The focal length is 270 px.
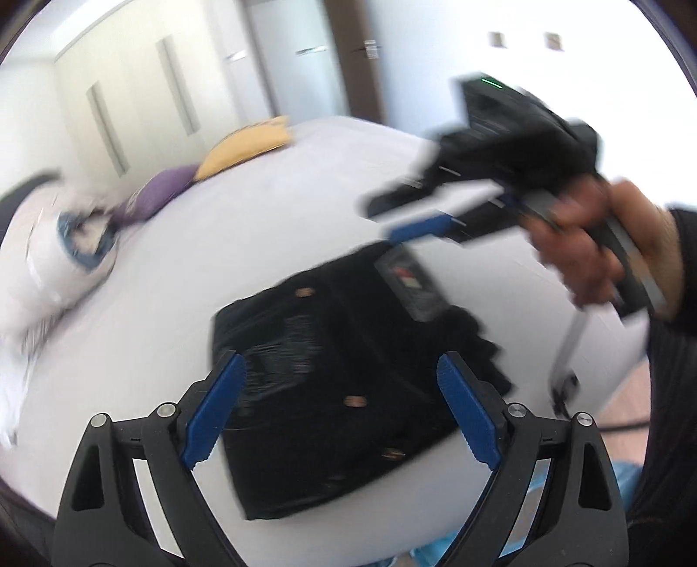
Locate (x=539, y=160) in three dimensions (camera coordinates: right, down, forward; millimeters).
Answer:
(110, -67, 108)

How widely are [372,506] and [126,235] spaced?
2.878ft

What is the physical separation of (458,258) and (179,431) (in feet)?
0.796

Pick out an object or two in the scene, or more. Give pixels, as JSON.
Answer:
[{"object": "black jeans", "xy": [340, 384]}]

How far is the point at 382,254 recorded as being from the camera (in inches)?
9.04

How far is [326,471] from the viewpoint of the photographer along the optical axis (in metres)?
0.129

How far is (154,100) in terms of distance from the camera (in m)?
1.462

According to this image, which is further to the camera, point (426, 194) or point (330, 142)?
point (330, 142)

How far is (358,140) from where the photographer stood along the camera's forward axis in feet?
1.968

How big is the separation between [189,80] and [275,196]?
2140 millimetres

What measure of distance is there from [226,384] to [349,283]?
0.452 feet

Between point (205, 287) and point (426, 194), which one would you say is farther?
point (205, 287)

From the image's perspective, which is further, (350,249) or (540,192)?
(350,249)

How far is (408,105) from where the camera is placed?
176.4 centimetres

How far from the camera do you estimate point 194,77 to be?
4.897 feet

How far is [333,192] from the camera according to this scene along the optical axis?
406 mm

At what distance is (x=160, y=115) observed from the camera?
1572 millimetres

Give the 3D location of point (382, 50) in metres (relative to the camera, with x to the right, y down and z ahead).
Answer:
(0.340, -1.904, 1.605)
